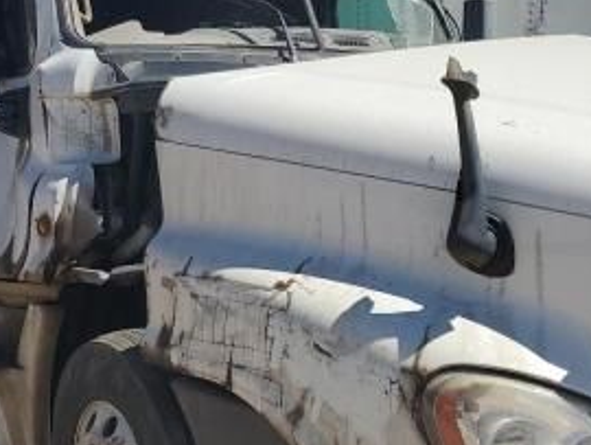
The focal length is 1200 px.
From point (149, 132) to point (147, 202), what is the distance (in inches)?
9.7

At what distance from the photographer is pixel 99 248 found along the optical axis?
13.7 feet

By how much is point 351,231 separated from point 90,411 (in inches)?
49.8

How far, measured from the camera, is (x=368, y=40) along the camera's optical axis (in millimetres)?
5005

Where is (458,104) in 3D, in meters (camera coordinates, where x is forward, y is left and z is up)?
(2.90, -0.39, 0.29)

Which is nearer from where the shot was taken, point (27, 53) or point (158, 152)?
point (158, 152)

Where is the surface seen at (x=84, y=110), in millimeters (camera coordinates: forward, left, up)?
(4232, 744, 394)

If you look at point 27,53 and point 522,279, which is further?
point 27,53

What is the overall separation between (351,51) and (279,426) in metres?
2.09

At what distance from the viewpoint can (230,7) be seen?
15.7 ft

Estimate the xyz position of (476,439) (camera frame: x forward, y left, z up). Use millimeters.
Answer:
(2716, -410, -491)

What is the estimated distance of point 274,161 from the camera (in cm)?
342

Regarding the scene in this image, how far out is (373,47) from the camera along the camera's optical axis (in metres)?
4.97

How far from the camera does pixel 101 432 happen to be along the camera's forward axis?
391cm

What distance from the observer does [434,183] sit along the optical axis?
9.99ft

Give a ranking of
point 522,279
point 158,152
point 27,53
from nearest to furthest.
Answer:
1. point 522,279
2. point 158,152
3. point 27,53

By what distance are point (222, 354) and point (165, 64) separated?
4.34 feet

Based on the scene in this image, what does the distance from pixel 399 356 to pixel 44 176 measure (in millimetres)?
1923

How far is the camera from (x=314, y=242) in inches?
130

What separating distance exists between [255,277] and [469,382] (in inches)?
31.4

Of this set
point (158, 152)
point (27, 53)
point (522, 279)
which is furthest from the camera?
point (27, 53)

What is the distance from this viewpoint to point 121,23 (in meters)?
4.55
